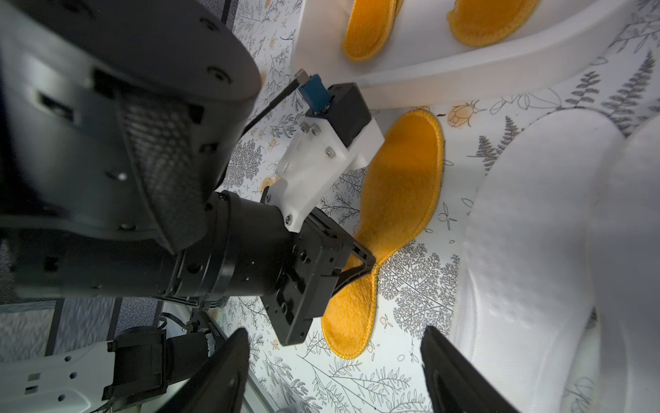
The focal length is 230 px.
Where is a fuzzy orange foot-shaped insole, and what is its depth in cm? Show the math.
Location: (404, 172)
Endpoints: (349, 358), (425, 111)
Apparent span = √((425 - 349)² + (358 - 111)²) = 258 px
Actual span ≈ 22.5 cm
Distance from the camera = focal length · actual span / apparent span = 230 · 22.5 / 258 = 20.1 cm
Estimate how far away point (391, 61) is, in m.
0.24
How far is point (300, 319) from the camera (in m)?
0.14
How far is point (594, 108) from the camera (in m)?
0.14
